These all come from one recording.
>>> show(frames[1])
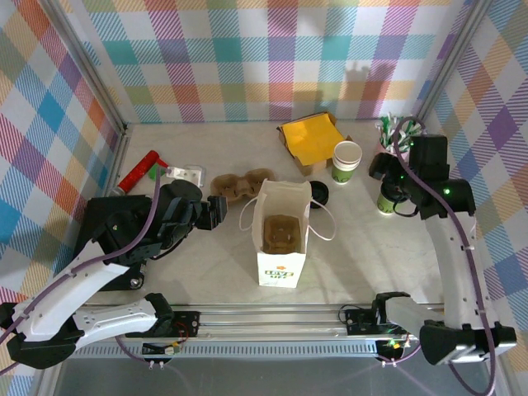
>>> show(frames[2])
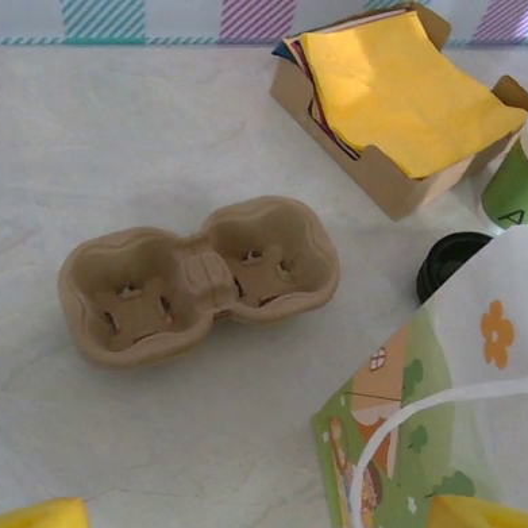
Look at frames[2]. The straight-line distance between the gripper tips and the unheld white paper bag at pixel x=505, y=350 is 13.6 cm.
